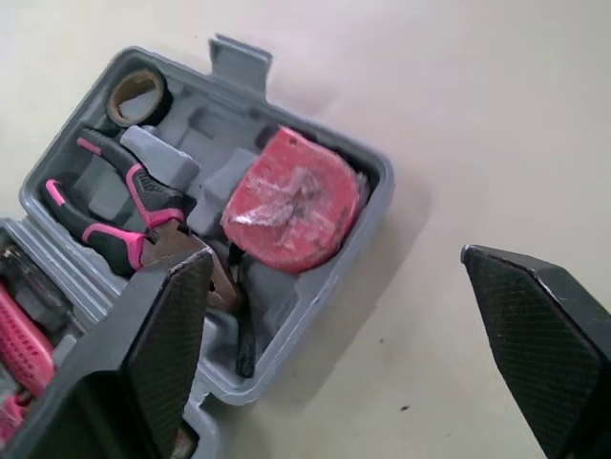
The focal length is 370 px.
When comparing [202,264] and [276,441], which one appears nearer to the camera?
[202,264]

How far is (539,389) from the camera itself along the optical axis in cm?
7.1

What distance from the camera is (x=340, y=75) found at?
0.607 ft

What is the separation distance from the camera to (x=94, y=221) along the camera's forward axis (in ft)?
0.68

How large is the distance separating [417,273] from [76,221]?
0.603 feet

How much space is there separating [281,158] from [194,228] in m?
0.05

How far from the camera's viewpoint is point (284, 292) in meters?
0.16

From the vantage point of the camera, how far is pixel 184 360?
7.7 centimetres

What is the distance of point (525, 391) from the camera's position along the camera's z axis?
0.07 meters

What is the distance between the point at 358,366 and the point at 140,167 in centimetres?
15.0

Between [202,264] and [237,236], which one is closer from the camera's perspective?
[202,264]

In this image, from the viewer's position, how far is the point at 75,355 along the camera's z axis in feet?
0.19

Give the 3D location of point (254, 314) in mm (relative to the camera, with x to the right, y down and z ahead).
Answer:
(-21, 35, 163)

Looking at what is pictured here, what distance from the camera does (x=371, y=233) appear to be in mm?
154

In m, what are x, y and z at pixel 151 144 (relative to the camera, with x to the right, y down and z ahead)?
(-0.083, -0.048, 0.205)

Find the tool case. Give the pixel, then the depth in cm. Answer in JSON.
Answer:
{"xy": [237, 59], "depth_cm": 18.8}

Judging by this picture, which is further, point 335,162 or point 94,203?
point 94,203

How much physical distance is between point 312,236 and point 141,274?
8.3 centimetres
